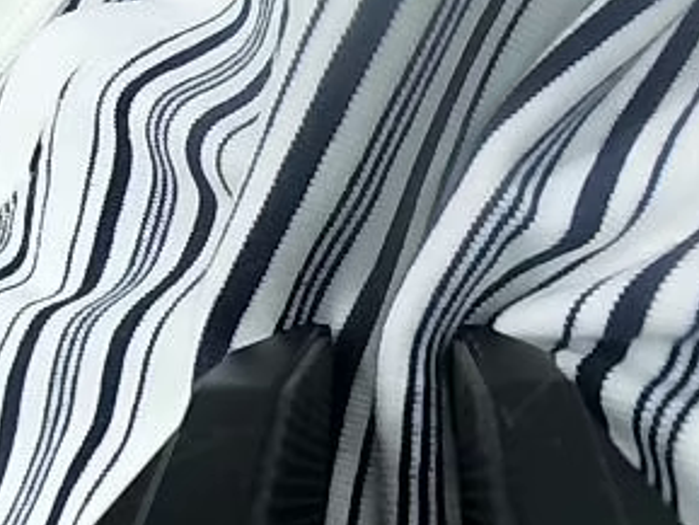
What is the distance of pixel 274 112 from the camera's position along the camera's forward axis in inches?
4.55

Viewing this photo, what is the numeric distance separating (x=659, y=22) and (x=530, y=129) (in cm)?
2.1

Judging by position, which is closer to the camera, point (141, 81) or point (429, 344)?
point (429, 344)

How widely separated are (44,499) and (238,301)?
0.148ft

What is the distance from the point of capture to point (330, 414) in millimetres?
88

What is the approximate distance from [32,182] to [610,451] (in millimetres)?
127

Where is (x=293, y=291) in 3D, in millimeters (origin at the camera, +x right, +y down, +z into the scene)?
(-8, 4, 102)

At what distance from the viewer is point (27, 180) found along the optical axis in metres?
0.155

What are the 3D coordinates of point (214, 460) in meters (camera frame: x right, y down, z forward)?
(-0.012, 0.018, 0.065)

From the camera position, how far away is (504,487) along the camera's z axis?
63 millimetres

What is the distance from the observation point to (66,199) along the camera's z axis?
0.482ft

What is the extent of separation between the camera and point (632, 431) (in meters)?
0.076

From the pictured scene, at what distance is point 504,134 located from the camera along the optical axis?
0.311 feet

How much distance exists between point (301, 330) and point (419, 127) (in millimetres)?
33

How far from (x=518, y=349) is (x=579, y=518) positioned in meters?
0.024

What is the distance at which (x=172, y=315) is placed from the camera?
126 millimetres

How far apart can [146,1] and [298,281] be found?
9.2 cm

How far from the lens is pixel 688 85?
8.8cm

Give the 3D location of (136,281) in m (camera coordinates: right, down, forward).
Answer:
(-0.037, 0.004, 0.133)

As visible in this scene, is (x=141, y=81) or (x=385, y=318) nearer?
(x=385, y=318)

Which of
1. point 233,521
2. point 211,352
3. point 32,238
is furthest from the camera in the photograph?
point 32,238

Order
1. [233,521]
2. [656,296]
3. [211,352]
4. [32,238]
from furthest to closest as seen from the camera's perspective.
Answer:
[32,238] → [211,352] → [656,296] → [233,521]

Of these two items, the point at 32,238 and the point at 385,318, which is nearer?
the point at 385,318
